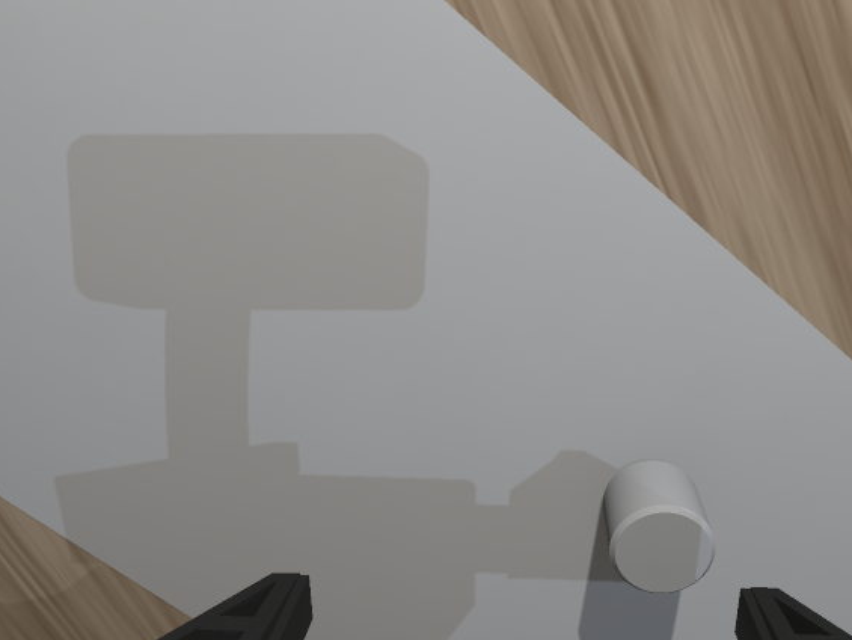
1. Point (103,352) vs. the cylinder — which is nearer the gripper?
cylinder
2. From this vantage point, how far off is point (656,121), in mm?
186
3. Please say whether point (656,121) lies to the right of the robot's hand. Answer yes or no.
Yes
